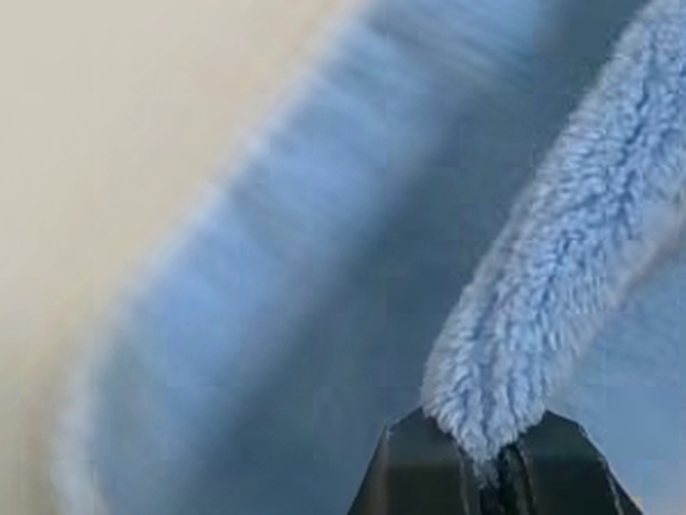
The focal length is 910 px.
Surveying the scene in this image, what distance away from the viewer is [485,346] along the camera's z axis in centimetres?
8.3

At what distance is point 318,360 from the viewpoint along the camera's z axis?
17.3cm

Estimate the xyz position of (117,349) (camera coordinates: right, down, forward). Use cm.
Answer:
(-4.6, 1.9, 18.7)

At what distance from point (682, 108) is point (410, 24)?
12.3 centimetres

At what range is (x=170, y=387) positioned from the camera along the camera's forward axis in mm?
181

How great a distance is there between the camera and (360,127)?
0.20 meters

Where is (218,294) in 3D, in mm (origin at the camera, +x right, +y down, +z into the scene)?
(-25, 8, 188)

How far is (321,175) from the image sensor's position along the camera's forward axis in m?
0.20

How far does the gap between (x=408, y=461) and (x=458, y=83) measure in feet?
0.44

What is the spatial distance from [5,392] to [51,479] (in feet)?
0.07

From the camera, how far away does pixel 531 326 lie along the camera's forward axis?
84mm

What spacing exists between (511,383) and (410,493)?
0.052ft

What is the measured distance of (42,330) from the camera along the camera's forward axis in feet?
0.64

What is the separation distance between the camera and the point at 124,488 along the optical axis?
173 mm

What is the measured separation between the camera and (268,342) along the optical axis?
17.9 centimetres

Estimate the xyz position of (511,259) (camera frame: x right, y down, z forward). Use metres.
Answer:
(0.016, 0.000, 0.086)

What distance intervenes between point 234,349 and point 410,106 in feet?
0.21

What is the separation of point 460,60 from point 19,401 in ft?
0.39
